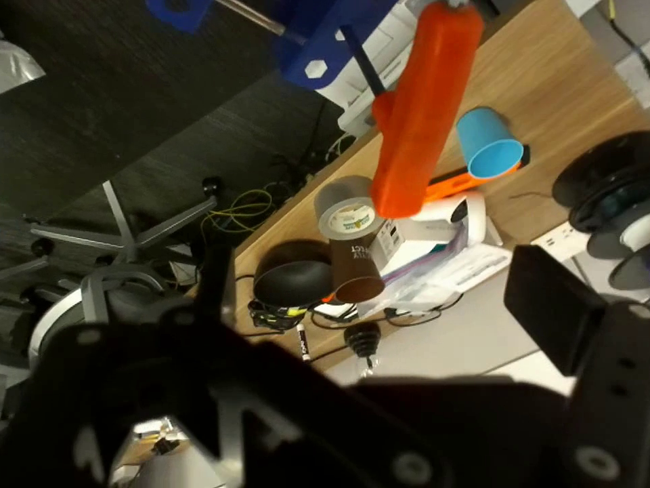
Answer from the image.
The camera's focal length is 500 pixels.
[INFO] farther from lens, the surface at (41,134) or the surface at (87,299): the surface at (87,299)
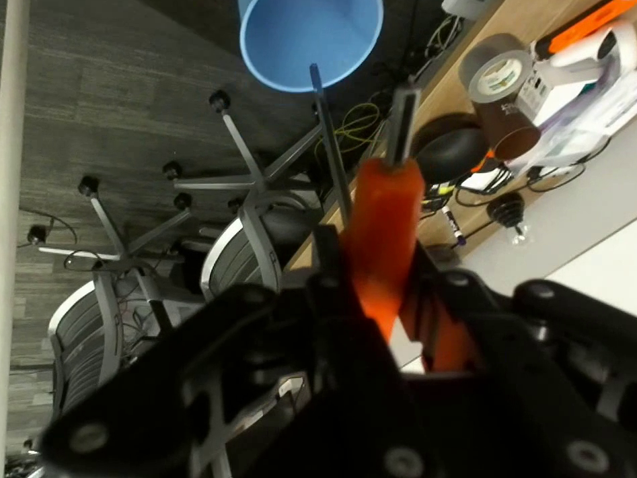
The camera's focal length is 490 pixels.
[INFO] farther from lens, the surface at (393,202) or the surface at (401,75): the surface at (401,75)
